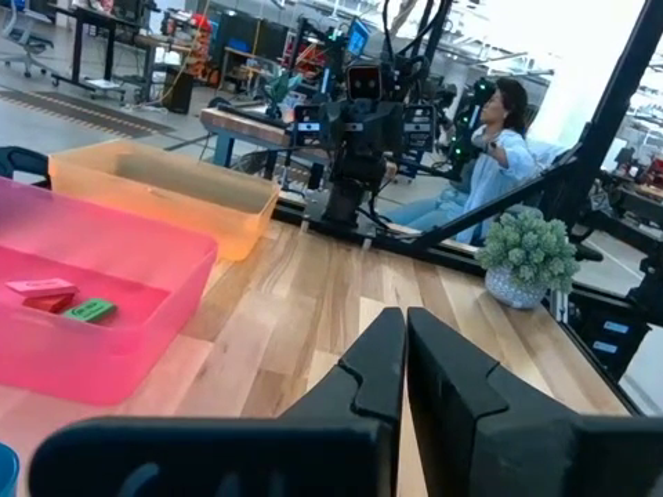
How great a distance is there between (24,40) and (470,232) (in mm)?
5786

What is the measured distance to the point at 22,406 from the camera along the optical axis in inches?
11.78

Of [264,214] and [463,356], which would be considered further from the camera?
[264,214]

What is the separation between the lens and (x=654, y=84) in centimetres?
399.1

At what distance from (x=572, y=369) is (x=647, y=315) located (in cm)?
37.0

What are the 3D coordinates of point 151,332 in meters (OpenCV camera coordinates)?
(-0.121, 0.057, 0.314)

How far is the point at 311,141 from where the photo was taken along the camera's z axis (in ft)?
2.12

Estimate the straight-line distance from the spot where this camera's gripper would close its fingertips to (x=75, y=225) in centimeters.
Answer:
45.0

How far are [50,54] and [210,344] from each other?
5.74m

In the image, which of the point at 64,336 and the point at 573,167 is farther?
the point at 573,167

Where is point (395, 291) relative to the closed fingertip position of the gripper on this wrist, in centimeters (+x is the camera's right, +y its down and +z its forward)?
(7.1, 4.0, 50.9)

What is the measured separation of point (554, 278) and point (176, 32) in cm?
463.2

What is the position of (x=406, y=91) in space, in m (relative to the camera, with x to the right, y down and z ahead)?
(0.102, -0.211, 0.597)

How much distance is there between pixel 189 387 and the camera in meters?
0.35

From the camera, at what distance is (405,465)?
32.8 cm

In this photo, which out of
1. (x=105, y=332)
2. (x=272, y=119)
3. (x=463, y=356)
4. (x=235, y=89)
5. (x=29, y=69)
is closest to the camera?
(x=463, y=356)

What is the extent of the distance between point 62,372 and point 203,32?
4691mm

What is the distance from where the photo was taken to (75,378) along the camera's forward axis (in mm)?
306

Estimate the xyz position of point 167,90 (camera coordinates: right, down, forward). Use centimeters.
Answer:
(-163.2, -159.2, 465.4)

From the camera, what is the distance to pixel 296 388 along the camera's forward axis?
381 millimetres

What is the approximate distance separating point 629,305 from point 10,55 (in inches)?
238.81

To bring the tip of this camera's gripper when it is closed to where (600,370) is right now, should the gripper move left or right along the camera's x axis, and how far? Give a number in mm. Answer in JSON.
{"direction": "right", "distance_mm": 327}

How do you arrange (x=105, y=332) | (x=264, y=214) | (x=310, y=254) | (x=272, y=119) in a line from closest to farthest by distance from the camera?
(x=105, y=332)
(x=264, y=214)
(x=310, y=254)
(x=272, y=119)

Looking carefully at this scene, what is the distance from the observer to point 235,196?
751 mm

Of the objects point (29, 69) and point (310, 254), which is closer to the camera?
point (310, 254)

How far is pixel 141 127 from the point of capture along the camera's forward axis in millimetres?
4279

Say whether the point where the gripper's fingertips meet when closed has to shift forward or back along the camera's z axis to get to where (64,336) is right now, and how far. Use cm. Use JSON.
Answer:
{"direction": "forward", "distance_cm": 18.6}
